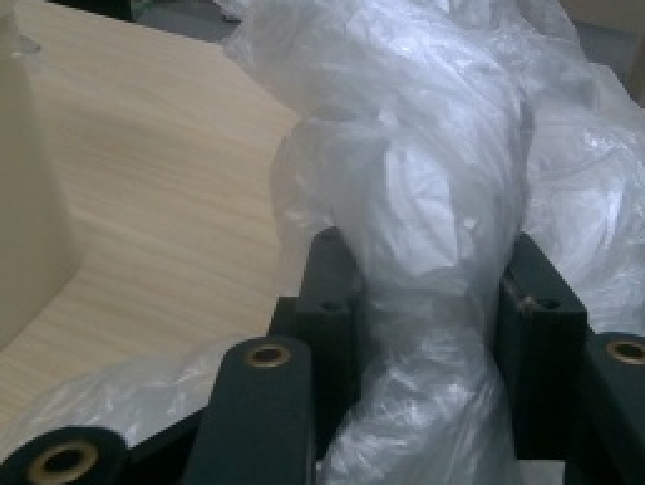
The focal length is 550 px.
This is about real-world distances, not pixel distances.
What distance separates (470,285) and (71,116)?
377 millimetres

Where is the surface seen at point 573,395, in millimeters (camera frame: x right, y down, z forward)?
(35, 22, 75)

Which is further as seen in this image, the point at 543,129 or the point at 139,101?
the point at 139,101

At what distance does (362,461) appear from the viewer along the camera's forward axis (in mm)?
74

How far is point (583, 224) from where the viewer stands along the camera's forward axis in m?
0.120

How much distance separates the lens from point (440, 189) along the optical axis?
8.6 cm

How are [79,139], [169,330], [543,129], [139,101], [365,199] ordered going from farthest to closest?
[139,101], [79,139], [169,330], [543,129], [365,199]

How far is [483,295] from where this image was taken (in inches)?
3.25

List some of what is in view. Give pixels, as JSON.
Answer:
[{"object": "crumpled clear plastic bag", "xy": [437, 136]}]

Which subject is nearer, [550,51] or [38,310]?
[550,51]

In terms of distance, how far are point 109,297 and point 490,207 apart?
23.4 centimetres

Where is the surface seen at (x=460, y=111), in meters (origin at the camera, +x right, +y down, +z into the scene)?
(0.024, -0.023, 0.093)

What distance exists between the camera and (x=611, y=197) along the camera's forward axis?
0.414 feet

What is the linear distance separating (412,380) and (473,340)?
1.1 centimetres

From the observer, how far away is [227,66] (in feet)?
1.475

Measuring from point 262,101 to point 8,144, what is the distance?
22.0cm

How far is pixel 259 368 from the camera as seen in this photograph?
68mm

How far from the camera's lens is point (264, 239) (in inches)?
12.08
